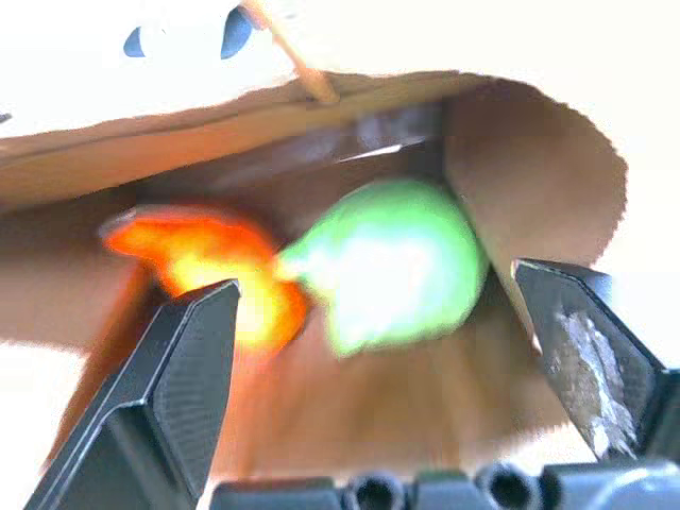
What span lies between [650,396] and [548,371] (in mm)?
28

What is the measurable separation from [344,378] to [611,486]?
0.384ft

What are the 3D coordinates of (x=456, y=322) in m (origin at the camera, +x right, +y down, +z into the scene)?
(0.047, 0.026, 0.161)

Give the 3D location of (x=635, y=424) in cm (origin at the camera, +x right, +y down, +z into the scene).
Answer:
(4.7, 2.7, 6.5)

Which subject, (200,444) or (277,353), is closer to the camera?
(200,444)

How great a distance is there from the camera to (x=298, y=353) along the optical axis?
0.592ft

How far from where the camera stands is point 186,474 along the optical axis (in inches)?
2.74

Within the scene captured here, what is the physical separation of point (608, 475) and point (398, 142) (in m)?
0.16

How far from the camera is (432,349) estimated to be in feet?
0.53

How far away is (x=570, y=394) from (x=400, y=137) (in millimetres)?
139

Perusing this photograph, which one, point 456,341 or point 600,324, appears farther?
point 456,341

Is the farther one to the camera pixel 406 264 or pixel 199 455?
pixel 406 264

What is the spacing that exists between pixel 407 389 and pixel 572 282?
0.09m

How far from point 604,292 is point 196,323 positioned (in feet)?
0.25

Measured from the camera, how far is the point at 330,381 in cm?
16.6

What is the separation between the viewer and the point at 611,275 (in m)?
0.08

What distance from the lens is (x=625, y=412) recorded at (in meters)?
0.07

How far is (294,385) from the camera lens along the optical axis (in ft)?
0.56

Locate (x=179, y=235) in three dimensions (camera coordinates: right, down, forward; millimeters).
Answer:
(-64, -8, 173)

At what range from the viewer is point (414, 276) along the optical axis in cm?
15.7

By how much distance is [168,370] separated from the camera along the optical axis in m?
0.07
